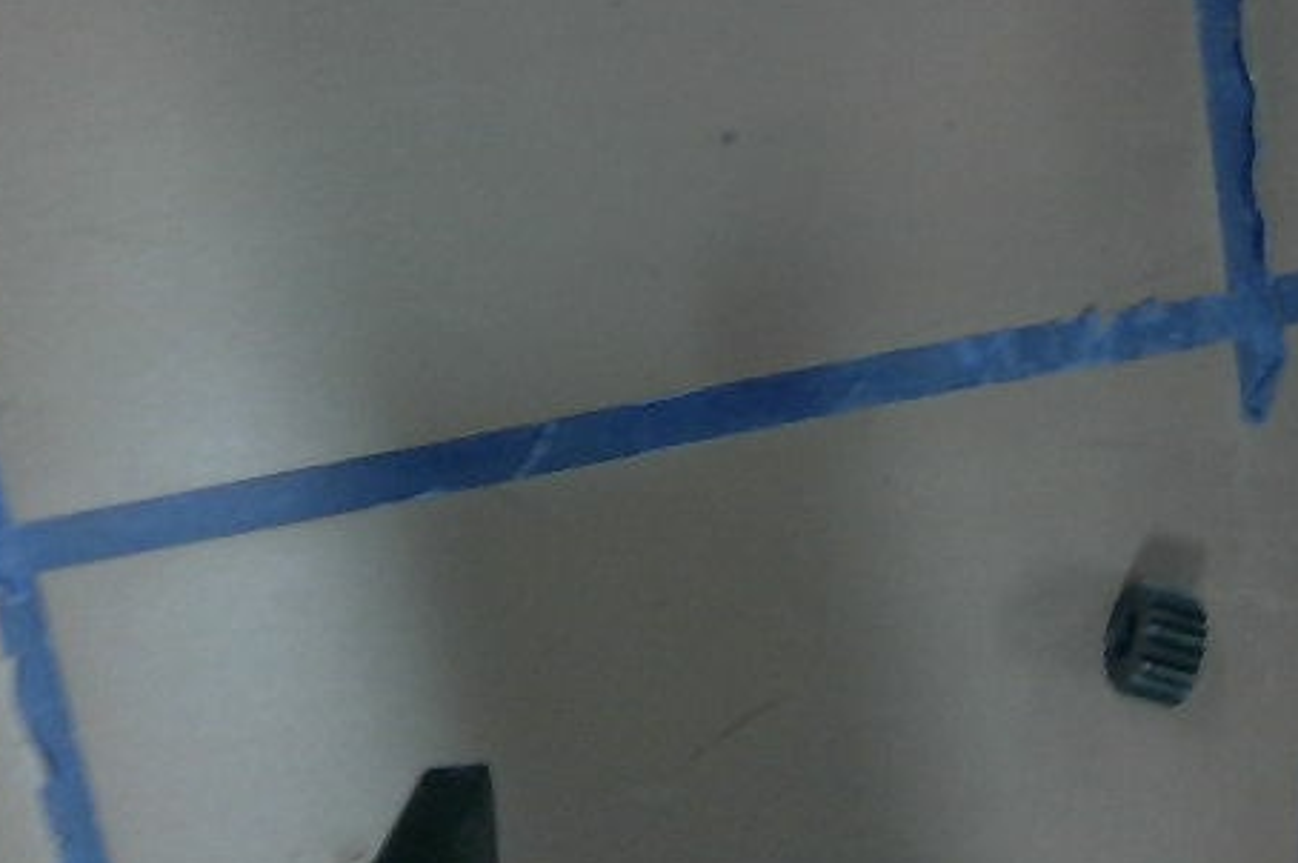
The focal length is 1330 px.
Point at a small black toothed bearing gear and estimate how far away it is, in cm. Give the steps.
Position in the image: (1159, 624)
Edge pixels: (1141, 695), (1168, 590)
Size in the image = √((1168 - 1141)² + (695 - 590)²) = 108 px
Real size ≈ 2.1 cm
Distance from the camera = focal length · real size / size in the image = 1330 · 2.1 / 108 = 25.9 cm
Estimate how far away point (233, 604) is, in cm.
25.4
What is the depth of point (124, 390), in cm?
24.8
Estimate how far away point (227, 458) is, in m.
0.250
